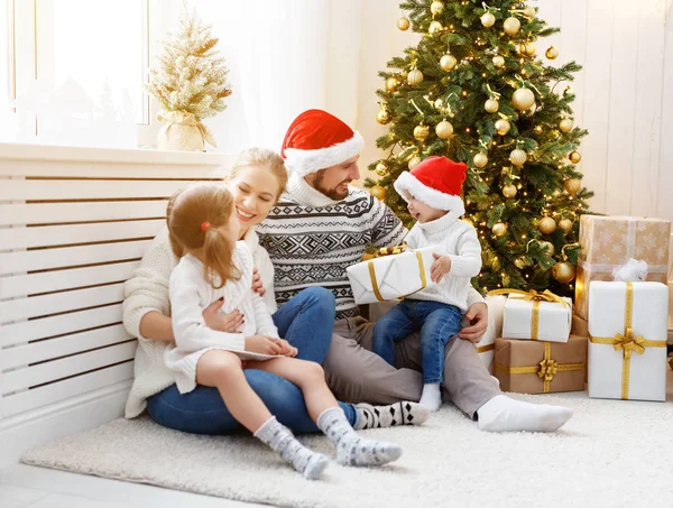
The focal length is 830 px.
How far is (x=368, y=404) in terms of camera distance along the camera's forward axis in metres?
2.30

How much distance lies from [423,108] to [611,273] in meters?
0.90

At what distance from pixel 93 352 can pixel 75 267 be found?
0.23 m

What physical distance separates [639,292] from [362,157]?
1.49 meters

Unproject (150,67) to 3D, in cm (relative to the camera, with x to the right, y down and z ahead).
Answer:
(-64, -64, 284)

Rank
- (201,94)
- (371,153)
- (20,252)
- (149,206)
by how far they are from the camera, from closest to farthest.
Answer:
(20,252), (149,206), (201,94), (371,153)

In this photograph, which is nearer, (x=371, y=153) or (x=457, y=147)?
(x=457, y=147)

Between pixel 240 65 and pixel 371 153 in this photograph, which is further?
pixel 371 153

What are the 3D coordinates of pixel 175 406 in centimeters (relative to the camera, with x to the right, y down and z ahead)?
(-40, 38, 205)

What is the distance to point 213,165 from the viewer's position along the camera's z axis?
8.39ft

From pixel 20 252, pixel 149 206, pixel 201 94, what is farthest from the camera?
pixel 201 94

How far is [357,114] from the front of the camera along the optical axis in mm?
3719

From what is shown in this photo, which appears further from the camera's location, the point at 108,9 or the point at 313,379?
the point at 108,9

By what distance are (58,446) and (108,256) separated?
1.66 feet

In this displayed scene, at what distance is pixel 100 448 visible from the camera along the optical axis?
6.44ft

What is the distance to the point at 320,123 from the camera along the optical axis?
2.50 m

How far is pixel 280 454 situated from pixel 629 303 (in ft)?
4.30

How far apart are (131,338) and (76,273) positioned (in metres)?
0.30

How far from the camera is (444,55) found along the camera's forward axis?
9.82 ft

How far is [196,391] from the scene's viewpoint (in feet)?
6.61

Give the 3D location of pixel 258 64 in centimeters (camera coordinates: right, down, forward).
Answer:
(-29, -70, 305)

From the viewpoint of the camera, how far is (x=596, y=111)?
356cm

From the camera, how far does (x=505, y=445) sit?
6.66 ft
